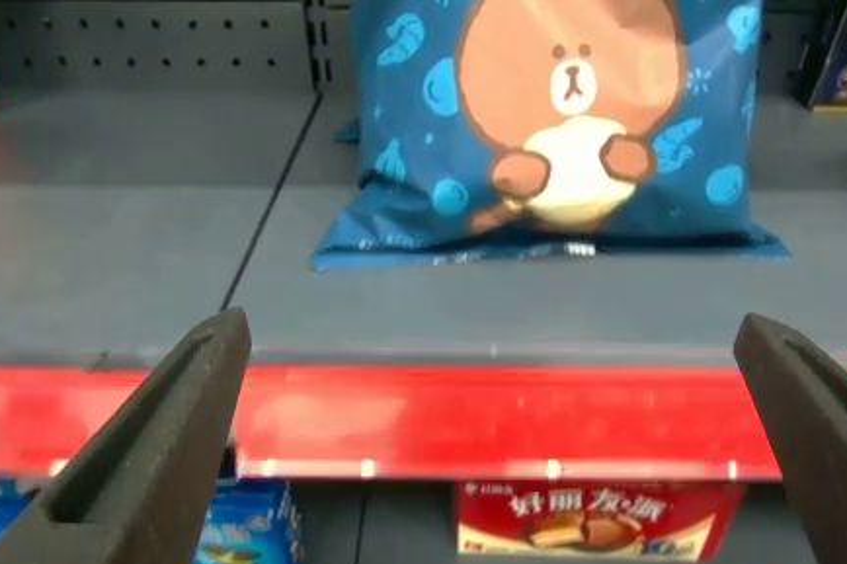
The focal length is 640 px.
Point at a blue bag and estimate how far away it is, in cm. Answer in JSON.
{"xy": [557, 110], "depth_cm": 26.8}
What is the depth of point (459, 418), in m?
0.249
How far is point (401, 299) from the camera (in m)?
0.269
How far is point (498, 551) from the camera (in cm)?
63.2
